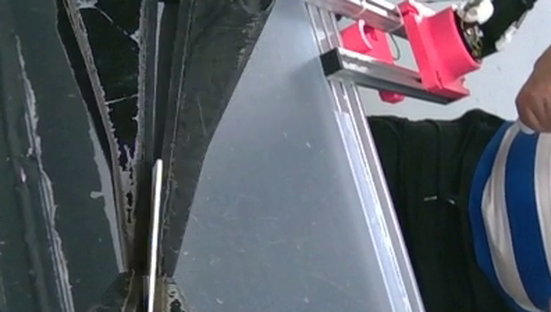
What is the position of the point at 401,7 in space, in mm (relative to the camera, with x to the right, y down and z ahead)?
(195, -236, 1014)

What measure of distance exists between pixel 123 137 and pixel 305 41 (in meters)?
0.66

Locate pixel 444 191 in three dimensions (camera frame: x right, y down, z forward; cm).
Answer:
(29.0, 6.4, 110.6)

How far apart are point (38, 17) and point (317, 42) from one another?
0.44 metres

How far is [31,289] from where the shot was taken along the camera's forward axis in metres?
0.35

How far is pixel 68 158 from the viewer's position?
1.340ft

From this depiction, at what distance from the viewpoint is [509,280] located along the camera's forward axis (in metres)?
1.07

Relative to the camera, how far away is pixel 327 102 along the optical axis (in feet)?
2.50

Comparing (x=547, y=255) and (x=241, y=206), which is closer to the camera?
(x=241, y=206)

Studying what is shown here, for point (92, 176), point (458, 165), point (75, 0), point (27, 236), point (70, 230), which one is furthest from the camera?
point (458, 165)

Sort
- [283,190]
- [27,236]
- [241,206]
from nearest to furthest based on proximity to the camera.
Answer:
[27,236] < [241,206] < [283,190]

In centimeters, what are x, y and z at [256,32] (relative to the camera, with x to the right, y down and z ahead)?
(-0.4, -2.5, 12.3)

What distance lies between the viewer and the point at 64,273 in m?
0.37

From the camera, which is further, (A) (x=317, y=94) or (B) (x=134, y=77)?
(A) (x=317, y=94)

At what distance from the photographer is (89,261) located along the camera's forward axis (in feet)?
1.29

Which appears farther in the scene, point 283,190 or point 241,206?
point 283,190

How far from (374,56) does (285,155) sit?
1.156ft

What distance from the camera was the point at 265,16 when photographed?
121 millimetres

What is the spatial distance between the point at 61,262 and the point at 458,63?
2.586 feet

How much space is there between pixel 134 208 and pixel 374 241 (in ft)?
2.07

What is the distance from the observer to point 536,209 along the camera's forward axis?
40.65 inches

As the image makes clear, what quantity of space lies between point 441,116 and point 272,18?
619 millimetres

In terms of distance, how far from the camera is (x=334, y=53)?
777 millimetres
